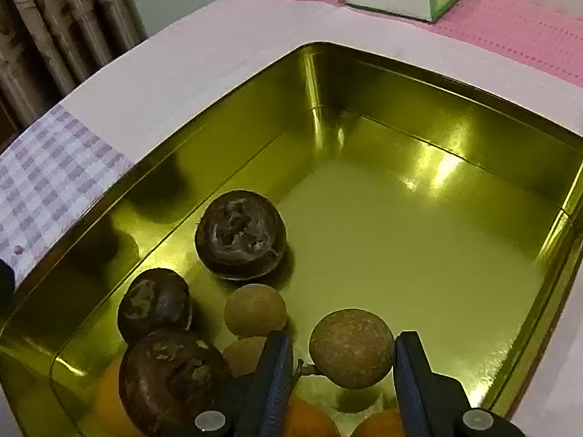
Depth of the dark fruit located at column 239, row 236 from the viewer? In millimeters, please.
The camera is 171 millimeters from the dark fruit located at column 239, row 236.
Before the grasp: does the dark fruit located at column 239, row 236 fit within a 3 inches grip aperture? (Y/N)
Y
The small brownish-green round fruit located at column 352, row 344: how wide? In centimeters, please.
Looks like 2.5 centimeters.
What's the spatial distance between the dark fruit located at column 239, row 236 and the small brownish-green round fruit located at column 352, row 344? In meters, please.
I'd say 0.082 meters.
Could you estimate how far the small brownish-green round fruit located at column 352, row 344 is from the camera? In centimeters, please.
The depth is 11.1 centimeters.
